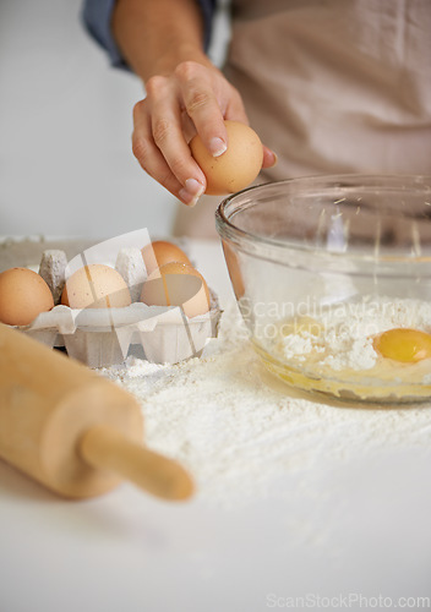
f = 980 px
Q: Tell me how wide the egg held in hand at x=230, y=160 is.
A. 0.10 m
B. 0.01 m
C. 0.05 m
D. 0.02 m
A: C. 0.05 m
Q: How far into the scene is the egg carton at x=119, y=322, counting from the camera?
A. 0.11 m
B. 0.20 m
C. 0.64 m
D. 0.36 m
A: C. 0.64 m
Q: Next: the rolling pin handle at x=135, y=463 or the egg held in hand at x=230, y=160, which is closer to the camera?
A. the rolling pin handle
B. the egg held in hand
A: A. the rolling pin handle
